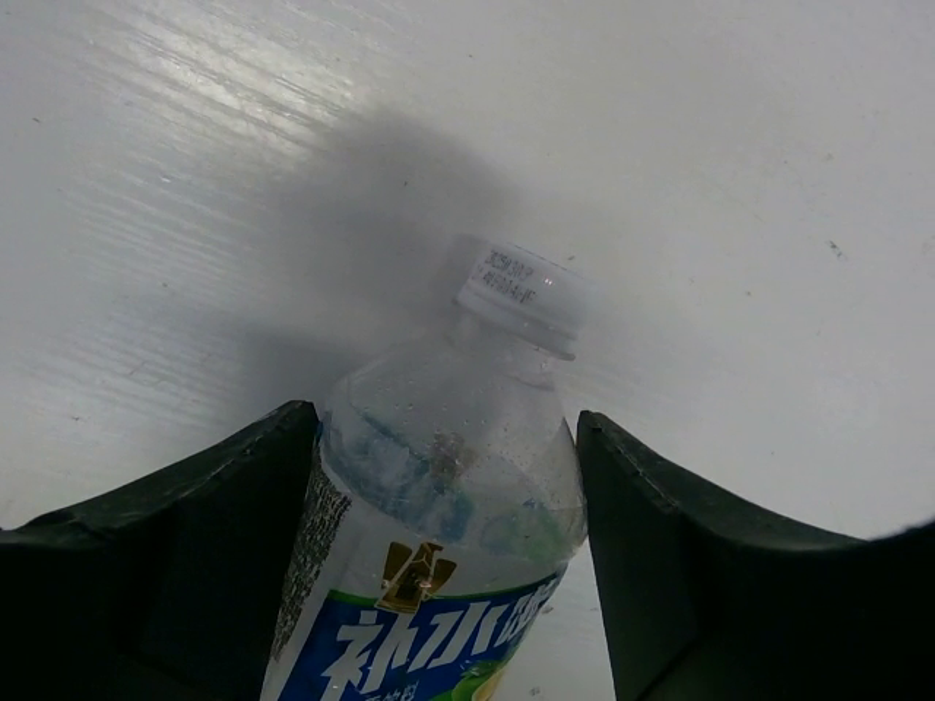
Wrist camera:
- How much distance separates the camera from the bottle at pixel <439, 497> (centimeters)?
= 12.0
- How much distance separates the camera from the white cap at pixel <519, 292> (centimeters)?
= 16.8
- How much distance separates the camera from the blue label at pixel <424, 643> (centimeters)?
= 11.4
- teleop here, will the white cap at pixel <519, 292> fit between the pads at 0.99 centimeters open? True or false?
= False
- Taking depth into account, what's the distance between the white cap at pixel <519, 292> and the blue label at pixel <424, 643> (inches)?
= 3.8
